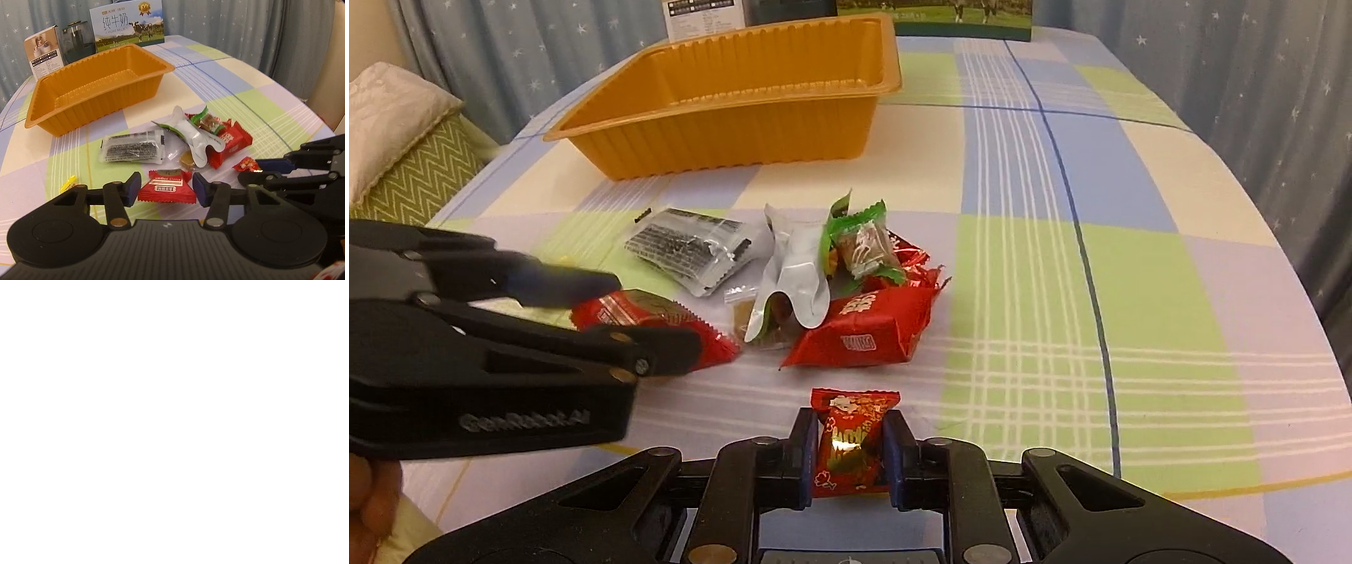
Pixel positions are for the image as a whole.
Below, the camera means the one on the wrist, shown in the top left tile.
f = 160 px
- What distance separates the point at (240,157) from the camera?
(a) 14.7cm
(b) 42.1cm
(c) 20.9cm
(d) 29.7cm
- c
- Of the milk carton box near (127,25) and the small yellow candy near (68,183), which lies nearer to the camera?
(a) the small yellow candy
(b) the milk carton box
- a
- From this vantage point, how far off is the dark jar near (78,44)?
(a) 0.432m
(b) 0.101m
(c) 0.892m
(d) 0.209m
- a
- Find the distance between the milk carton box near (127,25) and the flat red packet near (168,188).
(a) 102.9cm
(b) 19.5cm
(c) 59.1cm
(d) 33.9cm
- c
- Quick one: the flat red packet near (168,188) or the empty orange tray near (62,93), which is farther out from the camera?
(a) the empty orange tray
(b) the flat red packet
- a
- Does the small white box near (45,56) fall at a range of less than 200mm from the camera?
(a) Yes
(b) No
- b
